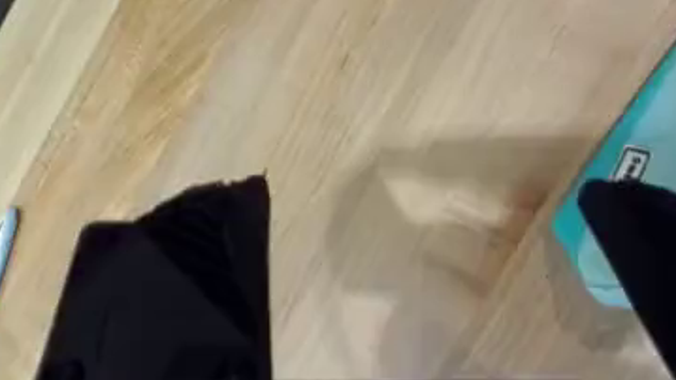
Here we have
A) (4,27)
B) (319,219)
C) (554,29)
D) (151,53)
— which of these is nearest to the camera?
(554,29)

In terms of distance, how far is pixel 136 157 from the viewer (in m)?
0.47

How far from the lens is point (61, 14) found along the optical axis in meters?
0.49

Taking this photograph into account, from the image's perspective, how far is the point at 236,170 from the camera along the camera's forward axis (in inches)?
17.83

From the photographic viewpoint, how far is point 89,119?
19.02 inches

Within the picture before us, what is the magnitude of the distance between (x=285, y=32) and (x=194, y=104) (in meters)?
0.08

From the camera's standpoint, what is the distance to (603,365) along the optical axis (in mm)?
394

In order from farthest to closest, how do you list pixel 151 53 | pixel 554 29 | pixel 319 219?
1. pixel 151 53
2. pixel 319 219
3. pixel 554 29

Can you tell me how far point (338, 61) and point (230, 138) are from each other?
3.47 inches

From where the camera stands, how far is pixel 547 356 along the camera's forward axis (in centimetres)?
40.1

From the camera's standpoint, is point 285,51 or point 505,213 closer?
point 505,213

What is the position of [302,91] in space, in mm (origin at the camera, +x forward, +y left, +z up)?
(442, 24, 64)

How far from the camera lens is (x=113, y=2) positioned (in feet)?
1.58

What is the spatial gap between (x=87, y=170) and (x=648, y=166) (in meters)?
0.36

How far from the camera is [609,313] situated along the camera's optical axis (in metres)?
0.39

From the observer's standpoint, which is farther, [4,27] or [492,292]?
[4,27]

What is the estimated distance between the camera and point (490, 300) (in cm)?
40.9

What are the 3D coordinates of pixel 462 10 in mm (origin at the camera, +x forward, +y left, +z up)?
(418, -75, 109)

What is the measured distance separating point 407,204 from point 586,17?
0.15m

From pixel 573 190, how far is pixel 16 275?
0.39 m

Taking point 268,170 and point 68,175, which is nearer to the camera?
point 268,170

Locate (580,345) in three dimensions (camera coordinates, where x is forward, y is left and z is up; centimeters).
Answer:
(39.7, -13.2, -8.4)

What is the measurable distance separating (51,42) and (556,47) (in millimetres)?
354
